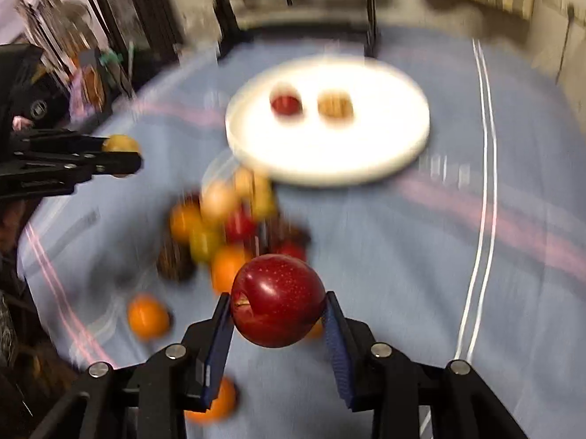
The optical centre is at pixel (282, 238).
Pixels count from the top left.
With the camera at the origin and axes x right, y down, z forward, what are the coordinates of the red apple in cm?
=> [-0.1, 2.5, 9.7]
